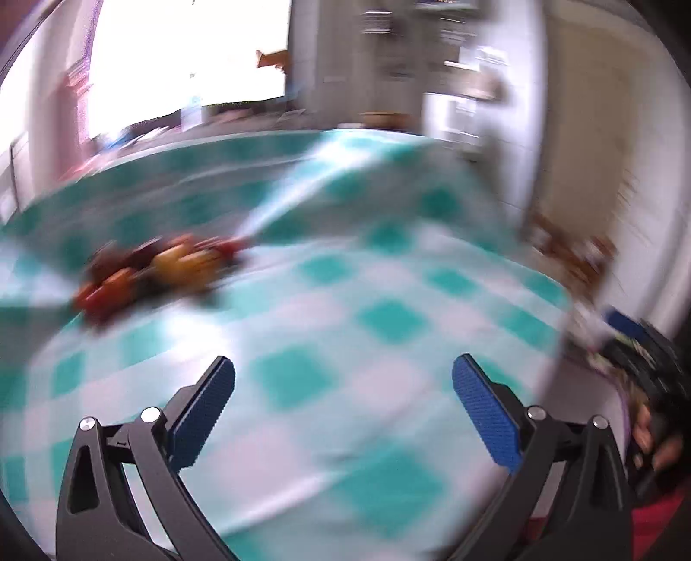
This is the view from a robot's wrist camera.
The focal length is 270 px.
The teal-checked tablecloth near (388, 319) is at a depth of 24.5 centimeters.
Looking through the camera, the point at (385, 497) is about 11.3 centimeters away.
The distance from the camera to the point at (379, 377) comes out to 18.8 centimeters.
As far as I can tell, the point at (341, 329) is 23.2 centimeters from the camera.
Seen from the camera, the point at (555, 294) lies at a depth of 28.6 centimeters.
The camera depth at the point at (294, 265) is 31.9 centimeters.
